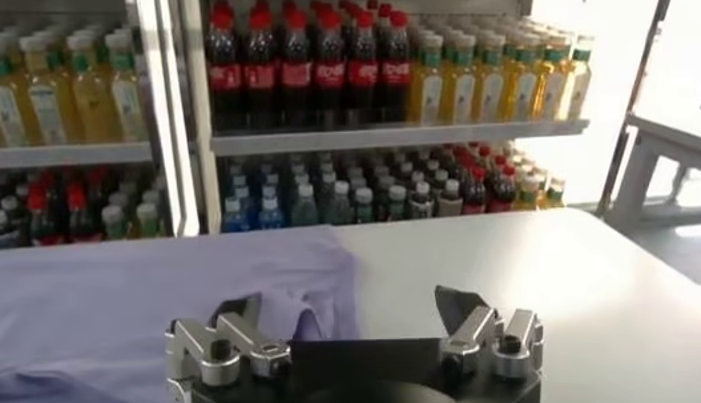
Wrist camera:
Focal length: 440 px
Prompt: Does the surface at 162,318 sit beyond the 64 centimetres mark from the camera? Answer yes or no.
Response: No

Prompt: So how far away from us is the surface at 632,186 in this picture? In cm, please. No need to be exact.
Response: Approximately 94 centimetres

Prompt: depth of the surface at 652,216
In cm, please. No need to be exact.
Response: Approximately 218 centimetres

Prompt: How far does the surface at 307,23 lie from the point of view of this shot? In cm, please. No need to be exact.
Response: Approximately 95 centimetres

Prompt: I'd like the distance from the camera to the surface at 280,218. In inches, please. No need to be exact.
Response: Approximately 39 inches

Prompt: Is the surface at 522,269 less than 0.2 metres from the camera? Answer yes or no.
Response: No

